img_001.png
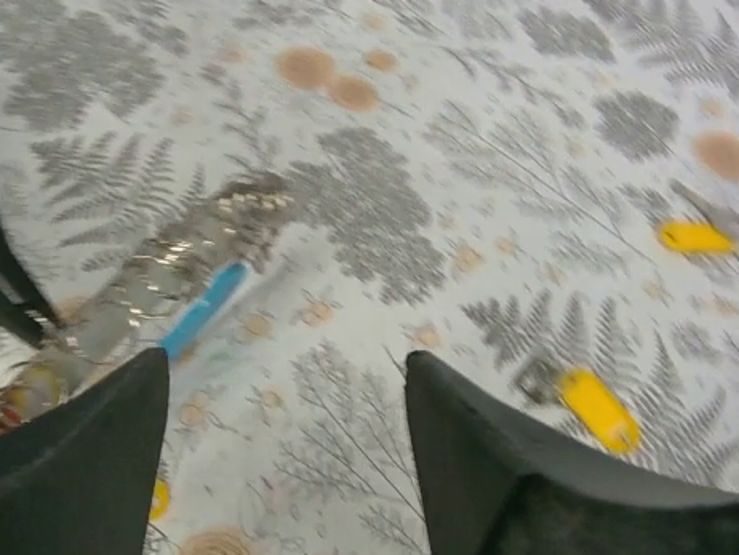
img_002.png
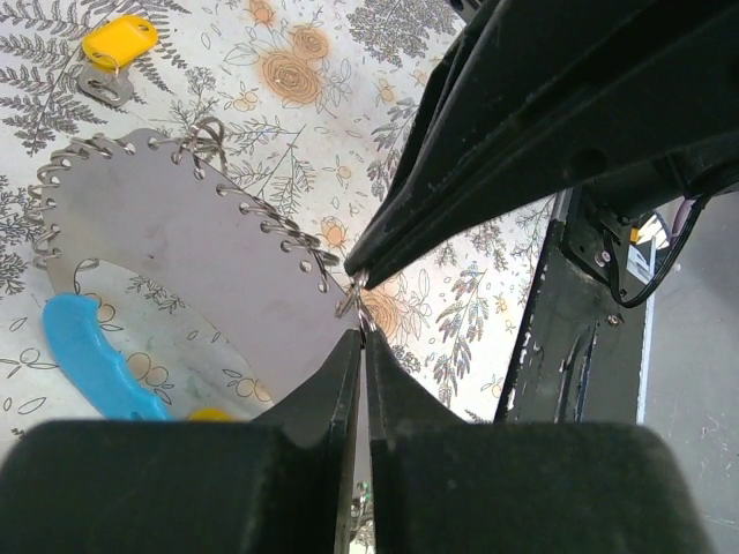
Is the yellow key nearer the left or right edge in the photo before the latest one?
right
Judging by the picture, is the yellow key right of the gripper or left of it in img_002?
left
